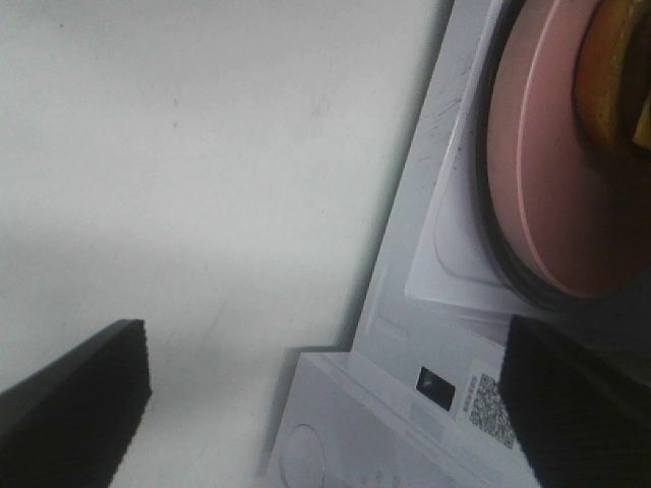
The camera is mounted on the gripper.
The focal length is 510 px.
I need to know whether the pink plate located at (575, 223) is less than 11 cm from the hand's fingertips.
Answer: No
